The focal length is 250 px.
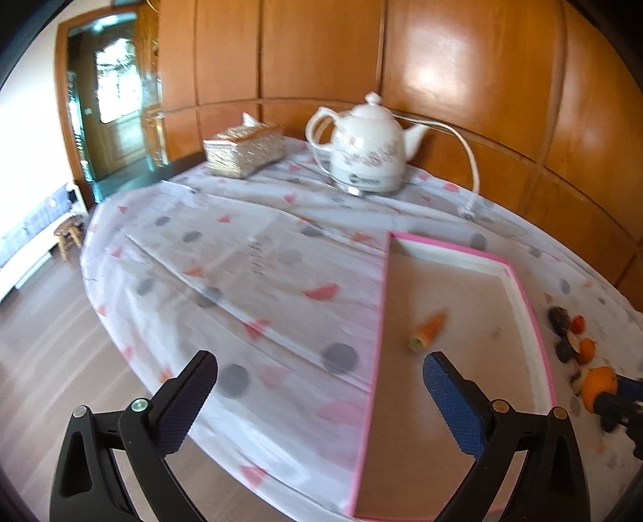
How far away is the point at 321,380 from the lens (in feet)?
0.62

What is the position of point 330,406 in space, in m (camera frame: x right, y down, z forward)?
(0.009, 0.098, 0.175)

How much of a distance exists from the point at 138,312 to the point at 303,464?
241 mm

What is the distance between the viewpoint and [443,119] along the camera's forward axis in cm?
39.5

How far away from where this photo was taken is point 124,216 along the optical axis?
38.1 centimetres

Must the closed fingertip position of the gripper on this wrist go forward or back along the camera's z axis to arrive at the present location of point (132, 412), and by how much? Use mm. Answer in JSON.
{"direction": "back", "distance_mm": 76}

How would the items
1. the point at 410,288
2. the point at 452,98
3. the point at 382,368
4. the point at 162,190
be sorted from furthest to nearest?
1. the point at 162,190
2. the point at 452,98
3. the point at 410,288
4. the point at 382,368

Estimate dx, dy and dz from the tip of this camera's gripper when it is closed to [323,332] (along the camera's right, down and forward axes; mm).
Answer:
(4, 14, 95)

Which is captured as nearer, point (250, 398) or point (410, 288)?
point (250, 398)

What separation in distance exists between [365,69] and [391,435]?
65.5 centimetres

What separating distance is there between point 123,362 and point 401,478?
0.30 m

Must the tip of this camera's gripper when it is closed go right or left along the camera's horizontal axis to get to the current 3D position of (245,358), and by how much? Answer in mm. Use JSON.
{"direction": "left", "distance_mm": 64}

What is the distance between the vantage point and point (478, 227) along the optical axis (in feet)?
1.10

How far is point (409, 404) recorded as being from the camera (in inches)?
6.77

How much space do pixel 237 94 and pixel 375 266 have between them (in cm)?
75.5

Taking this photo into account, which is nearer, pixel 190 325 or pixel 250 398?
pixel 250 398

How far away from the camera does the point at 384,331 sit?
224 mm

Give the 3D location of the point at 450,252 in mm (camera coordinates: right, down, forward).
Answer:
(172, -36, 292)

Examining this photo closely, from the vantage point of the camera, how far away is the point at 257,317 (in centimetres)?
23.4

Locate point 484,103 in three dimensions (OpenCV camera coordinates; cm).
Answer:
(33.5, -35.7, 31.7)

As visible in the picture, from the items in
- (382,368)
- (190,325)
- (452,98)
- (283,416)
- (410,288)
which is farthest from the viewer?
(452,98)

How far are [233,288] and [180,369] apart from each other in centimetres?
10.6

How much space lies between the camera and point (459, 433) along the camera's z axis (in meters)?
0.07

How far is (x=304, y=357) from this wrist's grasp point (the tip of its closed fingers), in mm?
81

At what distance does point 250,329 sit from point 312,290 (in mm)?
80

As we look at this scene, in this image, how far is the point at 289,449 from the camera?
0.15 m

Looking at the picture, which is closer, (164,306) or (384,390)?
(384,390)
